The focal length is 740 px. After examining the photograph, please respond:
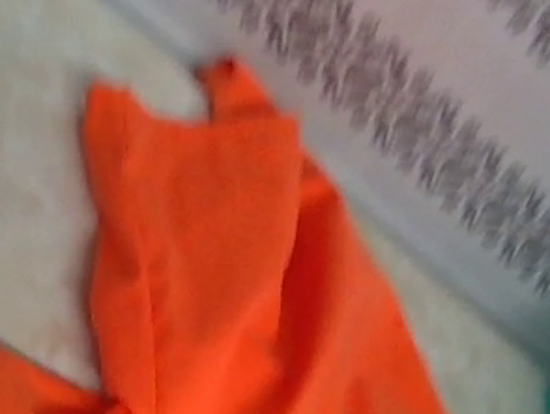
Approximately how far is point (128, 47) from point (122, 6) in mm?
35

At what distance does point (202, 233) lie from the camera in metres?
0.429

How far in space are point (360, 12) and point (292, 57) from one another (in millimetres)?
59

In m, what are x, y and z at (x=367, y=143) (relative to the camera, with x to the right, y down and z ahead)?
(0.072, -0.050, 0.605)

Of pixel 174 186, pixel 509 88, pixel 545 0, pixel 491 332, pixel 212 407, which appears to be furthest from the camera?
pixel 491 332

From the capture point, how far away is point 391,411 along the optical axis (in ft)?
1.634

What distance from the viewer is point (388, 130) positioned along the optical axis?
0.593 m

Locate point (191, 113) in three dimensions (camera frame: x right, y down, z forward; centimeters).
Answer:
(-5.8, -6.4, 51.2)

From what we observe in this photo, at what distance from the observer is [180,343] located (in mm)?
362

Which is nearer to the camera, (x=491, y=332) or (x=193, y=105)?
(x=193, y=105)

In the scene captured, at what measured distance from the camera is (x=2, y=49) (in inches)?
16.17

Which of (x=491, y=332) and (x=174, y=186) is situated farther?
(x=491, y=332)

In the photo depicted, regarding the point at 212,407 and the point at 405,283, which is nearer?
the point at 212,407

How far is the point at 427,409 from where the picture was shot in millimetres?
534

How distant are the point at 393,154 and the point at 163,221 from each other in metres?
0.255

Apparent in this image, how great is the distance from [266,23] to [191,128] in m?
0.102

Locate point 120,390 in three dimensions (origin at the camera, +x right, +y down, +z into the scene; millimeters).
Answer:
(-73, 87, 340)

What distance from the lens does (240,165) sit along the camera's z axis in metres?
0.488

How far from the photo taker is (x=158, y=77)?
19.68 inches

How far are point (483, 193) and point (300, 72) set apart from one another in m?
0.191

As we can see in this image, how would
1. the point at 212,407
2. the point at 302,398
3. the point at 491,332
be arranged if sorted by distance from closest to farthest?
the point at 212,407, the point at 302,398, the point at 491,332

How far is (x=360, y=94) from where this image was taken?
0.571m

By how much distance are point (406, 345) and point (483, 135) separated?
0.566 ft
